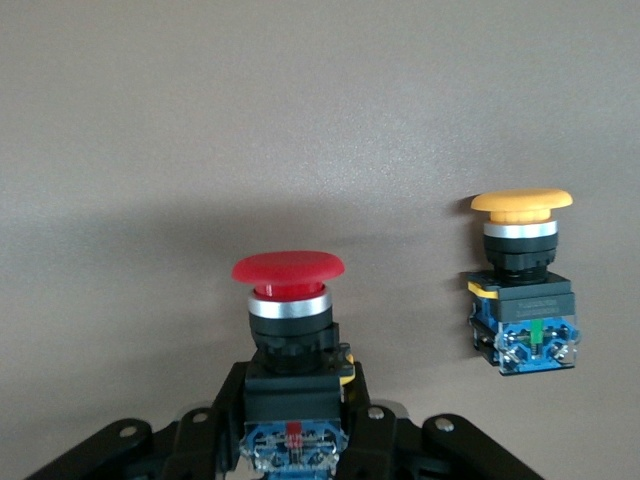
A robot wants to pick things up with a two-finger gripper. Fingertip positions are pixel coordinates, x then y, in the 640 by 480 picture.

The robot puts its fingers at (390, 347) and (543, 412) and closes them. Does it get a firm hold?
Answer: No

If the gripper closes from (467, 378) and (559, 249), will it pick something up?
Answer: Yes

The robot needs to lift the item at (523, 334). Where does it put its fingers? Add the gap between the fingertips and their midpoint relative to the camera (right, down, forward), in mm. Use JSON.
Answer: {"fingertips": [[441, 286], [564, 265]], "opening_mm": 60, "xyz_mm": [85, 16, 181]}

